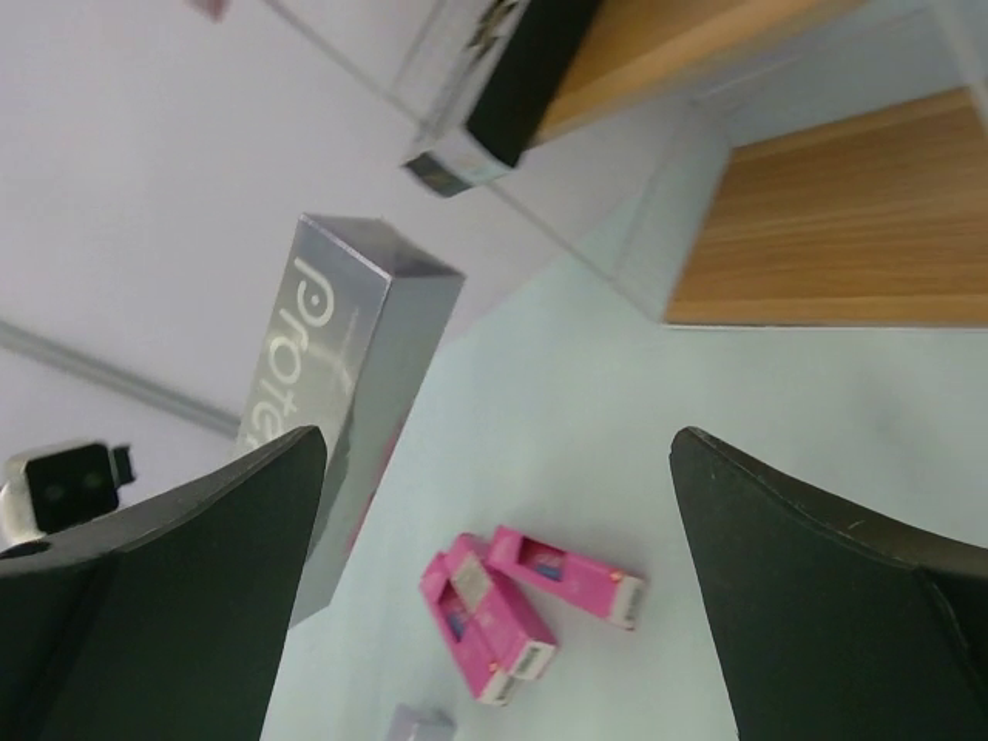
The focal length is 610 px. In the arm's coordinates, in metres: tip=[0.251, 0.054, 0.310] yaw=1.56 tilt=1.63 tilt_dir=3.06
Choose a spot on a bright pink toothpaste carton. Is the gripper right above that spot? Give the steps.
Bright pink toothpaste carton: pixel (491, 686)
Where the gripper would land: (957, 684)
Error right in the picture ~ -0.311 m
Error up in the picture ~ 0.067 m
Picture right, in the arm's axes = (cos(yaw), sin(yaw)) = (cos(1.56), sin(1.56)) = (0.011, 1.000)
Picture up, in the arm's axes = (-sin(yaw), cos(yaw)) = (-1.000, 0.011)
Move = error right * picture right + error up * picture up = -0.311 * (0.011, 1.000) + 0.067 * (-1.000, 0.011) = (-0.070, -0.310) m
Goal = tip + move = (0.251, 0.054) + (-0.070, -0.310) = (0.181, -0.256) m
Length of the move = sqrt((-0.070)**2 + (-0.310)**2) = 0.318 m
Lined up (within 0.02 m)? 0.318 >= 0.02, so no
